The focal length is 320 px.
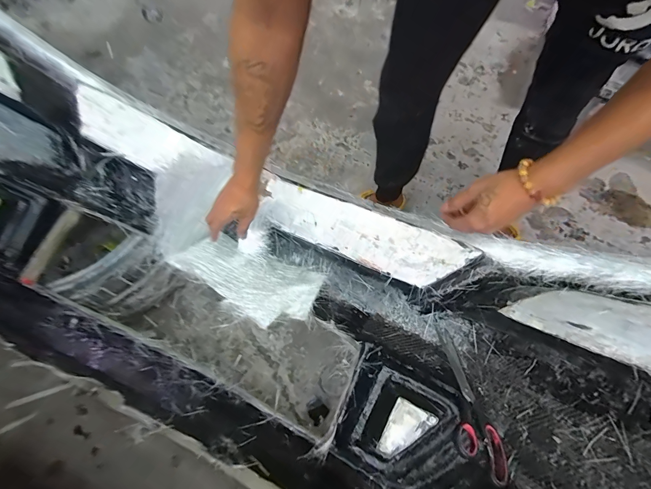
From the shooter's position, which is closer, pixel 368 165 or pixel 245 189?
pixel 245 189

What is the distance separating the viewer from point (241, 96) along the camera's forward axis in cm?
37.9

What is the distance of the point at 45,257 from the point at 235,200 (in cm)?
46.9

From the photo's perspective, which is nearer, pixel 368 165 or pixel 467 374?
pixel 467 374

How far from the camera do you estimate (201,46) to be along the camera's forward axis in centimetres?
127.1

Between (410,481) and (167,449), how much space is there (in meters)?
0.612

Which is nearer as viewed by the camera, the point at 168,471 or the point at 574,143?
the point at 574,143

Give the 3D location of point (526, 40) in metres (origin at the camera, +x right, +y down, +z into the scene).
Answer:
(0.791, -0.801, 1.243)

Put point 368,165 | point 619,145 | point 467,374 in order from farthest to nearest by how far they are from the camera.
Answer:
point 368,165 → point 467,374 → point 619,145

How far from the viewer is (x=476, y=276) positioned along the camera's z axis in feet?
2.069

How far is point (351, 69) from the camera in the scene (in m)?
1.326

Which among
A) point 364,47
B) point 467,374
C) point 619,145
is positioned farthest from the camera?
point 364,47

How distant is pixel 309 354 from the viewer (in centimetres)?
85.2

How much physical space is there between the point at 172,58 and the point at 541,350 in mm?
1526

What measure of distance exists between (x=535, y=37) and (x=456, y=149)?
0.618 metres

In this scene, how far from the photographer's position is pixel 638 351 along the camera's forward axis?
414 mm

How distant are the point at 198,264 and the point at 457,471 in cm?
56.1

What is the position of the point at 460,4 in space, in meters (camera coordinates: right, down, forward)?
(0.212, -0.376, 0.495)

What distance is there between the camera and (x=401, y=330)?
0.628m

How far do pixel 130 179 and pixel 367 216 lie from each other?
1.788 ft

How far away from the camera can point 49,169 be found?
71.8 cm

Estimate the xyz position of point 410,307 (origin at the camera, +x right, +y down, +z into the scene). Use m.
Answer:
(0.170, 0.127, 0.633)

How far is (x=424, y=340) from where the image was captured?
2.014ft
